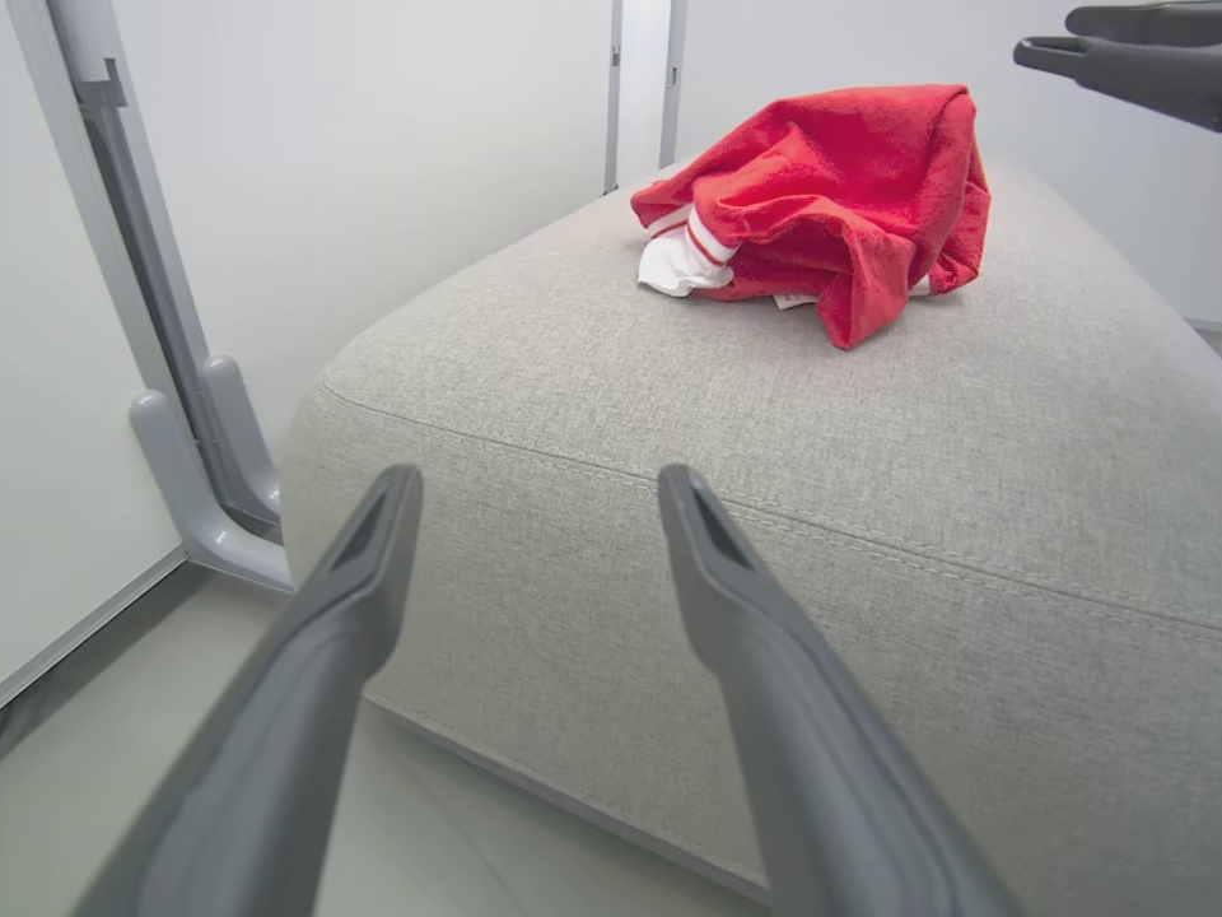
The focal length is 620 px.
Estimate the distance from the camera to the fabric at <828, 208>. (in mm) Digits only. 298
What's the physical length of the fabric at <828, 208>? (in mm) Digits only. 197
